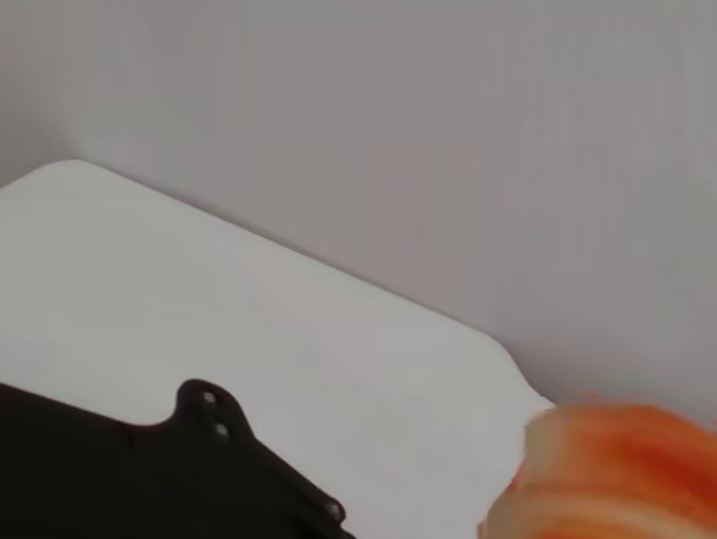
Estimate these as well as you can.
depth of the point at (691, 352) (inches): 18.2
depth of the point at (362, 481) (inches): 18.8
depth of the point at (390, 362) (inches): 21.3
depth of the point at (514, 420) (inches): 19.7
depth of the point at (646, 292) (inches): 18.0
depth of the point at (505, 262) (inches): 20.0
